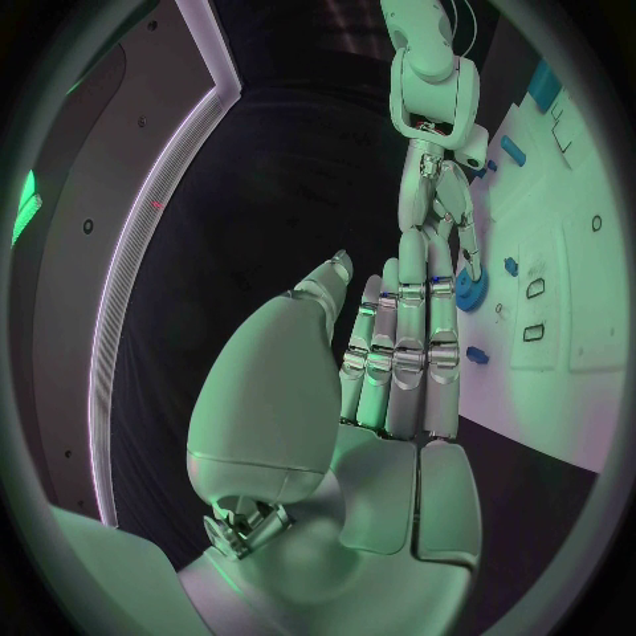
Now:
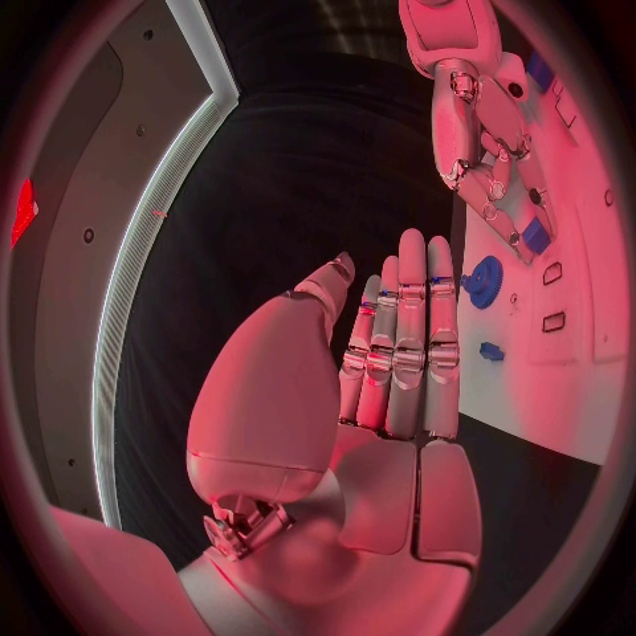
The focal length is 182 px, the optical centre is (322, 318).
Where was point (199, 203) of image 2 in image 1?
[199, 196]
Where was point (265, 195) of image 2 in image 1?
[265, 191]
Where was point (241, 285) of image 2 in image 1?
[240, 280]
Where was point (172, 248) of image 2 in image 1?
[172, 240]
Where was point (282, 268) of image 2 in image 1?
[281, 264]
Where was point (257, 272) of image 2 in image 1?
[256, 267]
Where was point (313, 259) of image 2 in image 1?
[311, 256]
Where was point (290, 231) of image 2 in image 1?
[290, 228]
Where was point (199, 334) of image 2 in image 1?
[198, 327]
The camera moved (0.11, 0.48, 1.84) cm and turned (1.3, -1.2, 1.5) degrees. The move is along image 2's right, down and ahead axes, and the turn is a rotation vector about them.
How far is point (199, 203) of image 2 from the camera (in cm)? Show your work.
In image 1: (199, 196)
Lens distortion: too large to triangulate
Estimated depth ~ 77.4 cm
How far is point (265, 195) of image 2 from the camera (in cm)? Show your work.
In image 1: (265, 191)
Lens distortion: too large to triangulate
Estimated depth ~ 69.2 cm
